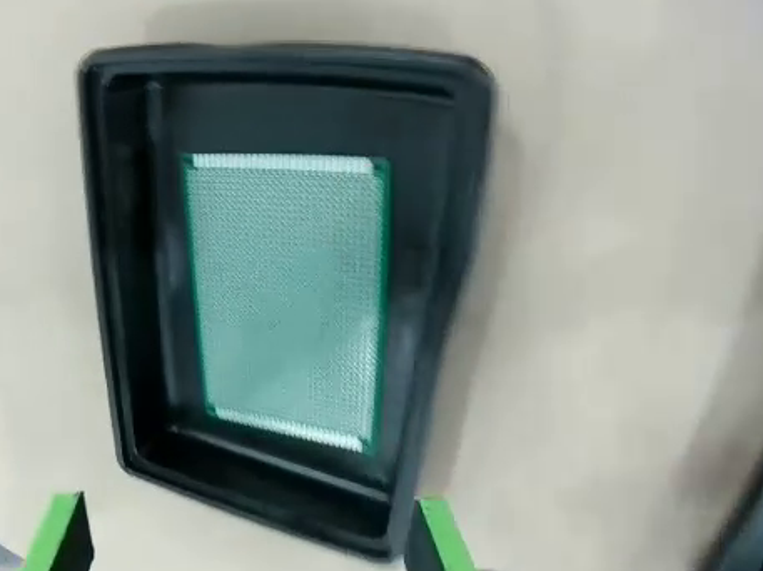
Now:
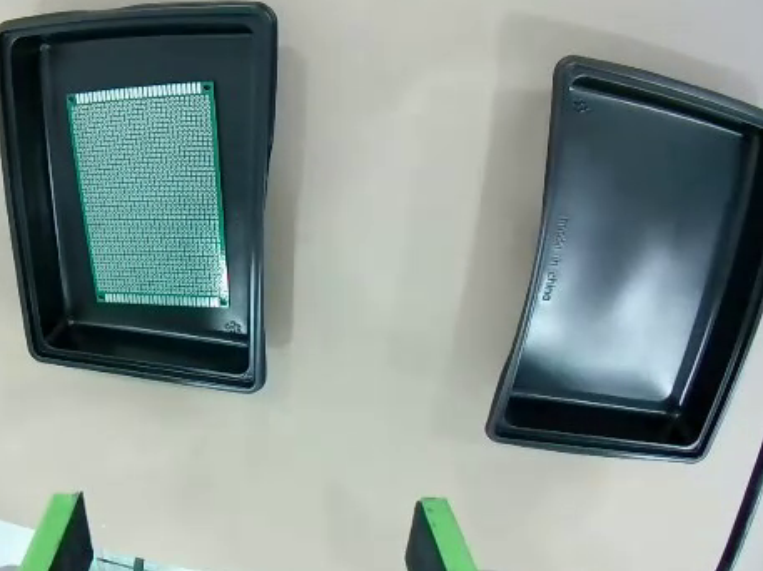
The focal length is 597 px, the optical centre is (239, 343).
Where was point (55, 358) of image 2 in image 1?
[148, 474]
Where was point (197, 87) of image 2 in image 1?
[366, 165]
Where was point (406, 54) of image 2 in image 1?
[661, 152]
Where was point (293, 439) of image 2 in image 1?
out of view
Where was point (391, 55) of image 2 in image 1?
[641, 152]
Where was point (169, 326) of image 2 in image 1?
[295, 458]
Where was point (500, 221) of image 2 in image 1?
[737, 397]
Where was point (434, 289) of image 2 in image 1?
[638, 470]
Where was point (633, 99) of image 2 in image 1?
out of view
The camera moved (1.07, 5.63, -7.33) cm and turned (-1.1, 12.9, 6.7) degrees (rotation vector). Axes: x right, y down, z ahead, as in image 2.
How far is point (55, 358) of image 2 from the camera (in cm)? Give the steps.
Same point in image 1: (148, 474)
Lens distortion: small
With the camera's turn undone = (148, 474) rotated by (1.1, -12.9, -6.7) degrees = (21, 488)
Parallax in y = 488 - 358 = 130 px
Pixels from centre = 488 - 343 = 145 px
Depth = (focal length * move down - pixels from centre * move ahead) / parallax = (597 * 5.63 - 145 * (-7.33)) / 130 = (3361.11 - (-1062.85)) / 130 = 4423.96 / 130 = 34.0 cm
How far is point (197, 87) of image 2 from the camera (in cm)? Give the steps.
Same point in image 1: (366, 165)
Lens distortion: too large to triangulate
Depth ≈ 26.8 cm
